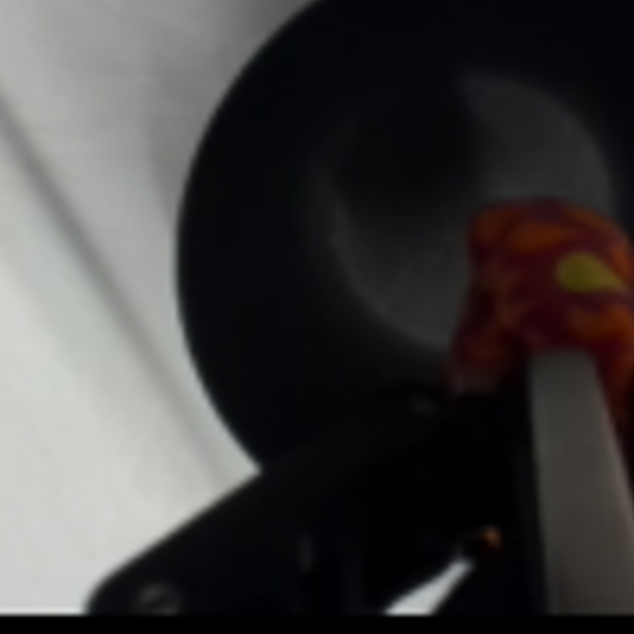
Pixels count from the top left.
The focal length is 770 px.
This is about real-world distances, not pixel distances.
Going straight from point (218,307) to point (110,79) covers 8.7 cm.
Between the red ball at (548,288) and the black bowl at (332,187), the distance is 13.2 cm.
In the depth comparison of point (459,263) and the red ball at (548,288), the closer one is the red ball at (548,288).
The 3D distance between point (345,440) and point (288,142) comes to 14.4 cm.
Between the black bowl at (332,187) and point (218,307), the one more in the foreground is point (218,307).
